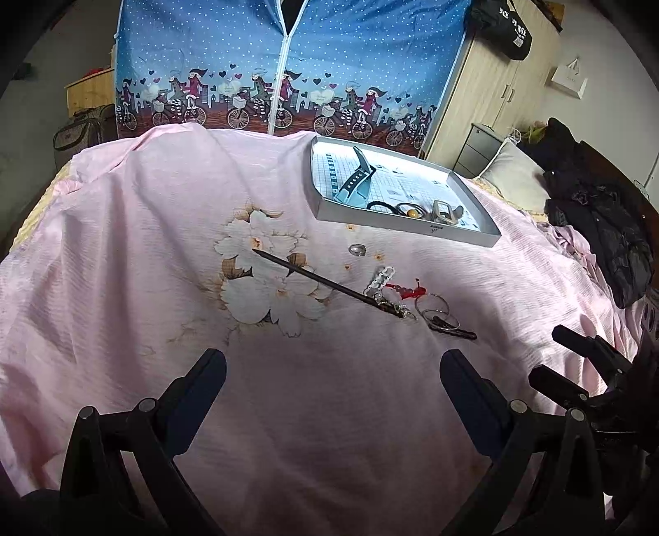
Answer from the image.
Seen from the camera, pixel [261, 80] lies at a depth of 75 centimetres.
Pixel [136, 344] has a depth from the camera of 15 centimetres.
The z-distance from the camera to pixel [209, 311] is 19 centimetres.
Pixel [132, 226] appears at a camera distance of 21 centimetres.
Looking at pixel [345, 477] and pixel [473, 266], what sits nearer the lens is pixel [345, 477].
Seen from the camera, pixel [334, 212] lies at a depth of 34 centimetres.
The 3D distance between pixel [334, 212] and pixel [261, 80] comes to 85 centimetres.
